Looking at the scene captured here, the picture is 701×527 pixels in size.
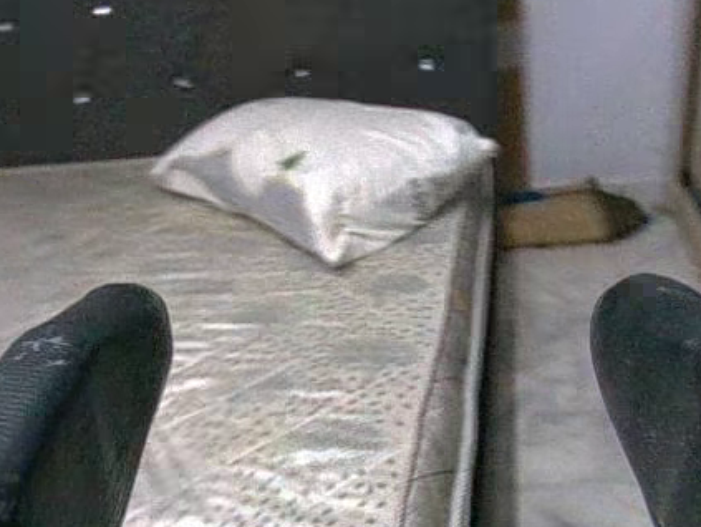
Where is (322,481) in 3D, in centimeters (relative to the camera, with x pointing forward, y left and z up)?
(63.1, 2.7, -20.5)

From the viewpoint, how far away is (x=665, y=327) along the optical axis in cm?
8.5

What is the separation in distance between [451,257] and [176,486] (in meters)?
0.51

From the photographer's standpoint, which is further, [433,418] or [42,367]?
[433,418]

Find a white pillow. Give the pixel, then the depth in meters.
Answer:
(320, 166), 1.017 meters

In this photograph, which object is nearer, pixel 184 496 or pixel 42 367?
pixel 42 367

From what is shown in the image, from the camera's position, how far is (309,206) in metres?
0.99

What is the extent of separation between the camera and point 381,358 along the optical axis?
2.581 ft

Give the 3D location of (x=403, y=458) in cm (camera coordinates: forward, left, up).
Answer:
(64.7, -5.1, -18.7)

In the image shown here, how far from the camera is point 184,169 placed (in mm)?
1285

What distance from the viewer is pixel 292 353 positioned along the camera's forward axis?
2.680 feet

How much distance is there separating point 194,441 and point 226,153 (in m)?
0.62

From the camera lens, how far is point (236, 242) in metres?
1.11

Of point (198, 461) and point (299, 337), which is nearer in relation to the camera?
point (198, 461)

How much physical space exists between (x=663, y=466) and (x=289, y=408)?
0.67m

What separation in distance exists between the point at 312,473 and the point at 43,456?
1.987 ft

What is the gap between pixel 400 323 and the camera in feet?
2.78

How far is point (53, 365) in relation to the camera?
7.2 cm
